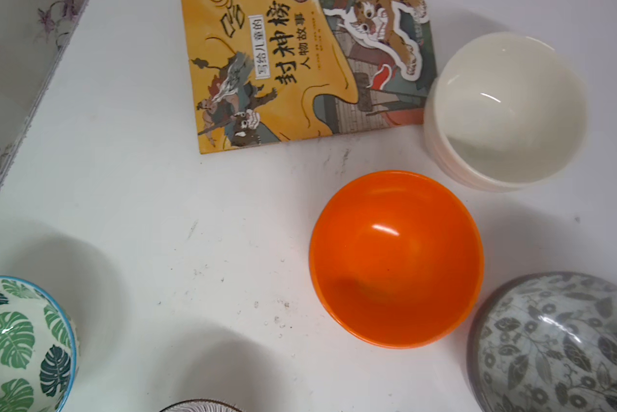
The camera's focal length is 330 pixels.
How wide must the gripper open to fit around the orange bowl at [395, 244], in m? 0.114 m
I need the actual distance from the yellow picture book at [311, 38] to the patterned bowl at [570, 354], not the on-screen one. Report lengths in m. 0.331 m
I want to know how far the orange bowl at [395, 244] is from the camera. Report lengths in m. 0.270 m
